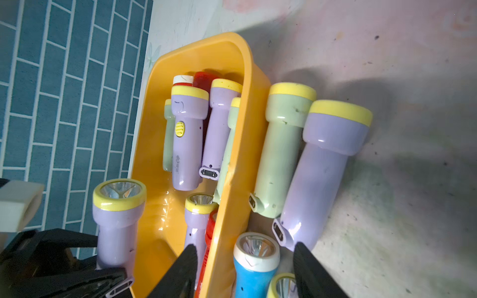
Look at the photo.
Projected onto the approach axis, the distance from the fingertips to the lilac flashlight at <117, 219> comes to 5.8 centimeters.
Relative to my fingers, the lilac flashlight at <117, 219> is on my left.
